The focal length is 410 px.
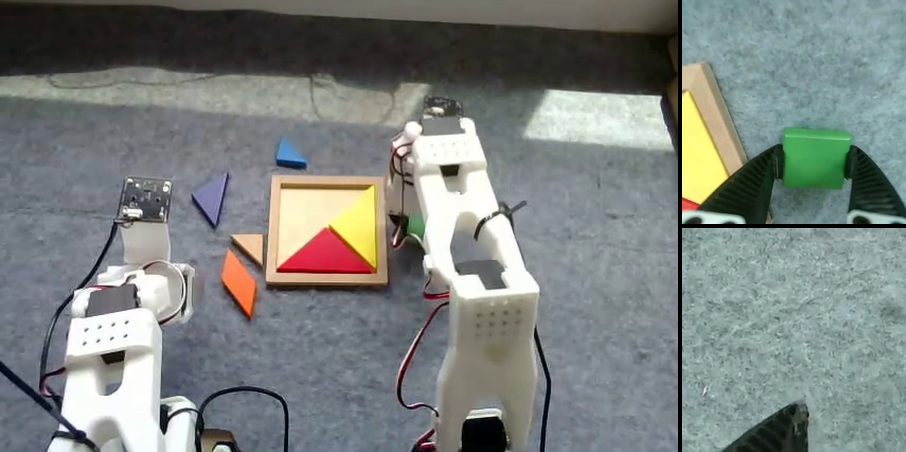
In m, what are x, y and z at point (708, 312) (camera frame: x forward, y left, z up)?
(0.157, 0.032, 0.010)

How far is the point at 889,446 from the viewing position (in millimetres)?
142

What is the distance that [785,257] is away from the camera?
0.498 ft

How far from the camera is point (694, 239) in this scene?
0.159 meters

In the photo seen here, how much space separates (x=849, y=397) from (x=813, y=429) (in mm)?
18

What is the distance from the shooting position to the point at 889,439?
142mm

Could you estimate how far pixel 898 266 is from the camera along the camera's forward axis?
0.469 feet

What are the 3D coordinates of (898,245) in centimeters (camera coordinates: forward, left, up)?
(14.3, -3.7, 3.3)

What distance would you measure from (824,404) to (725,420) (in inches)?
1.48

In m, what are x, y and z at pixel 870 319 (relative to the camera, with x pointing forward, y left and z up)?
(0.145, -0.027, 0.007)

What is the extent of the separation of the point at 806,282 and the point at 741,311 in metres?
0.027

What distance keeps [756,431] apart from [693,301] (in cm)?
6.5

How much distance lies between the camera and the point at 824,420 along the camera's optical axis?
0.147 m

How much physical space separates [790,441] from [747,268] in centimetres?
6.9

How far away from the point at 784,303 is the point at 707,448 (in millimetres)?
61

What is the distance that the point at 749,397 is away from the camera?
153 mm

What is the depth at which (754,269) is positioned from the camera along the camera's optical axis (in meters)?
0.154

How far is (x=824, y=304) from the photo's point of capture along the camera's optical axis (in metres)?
0.148
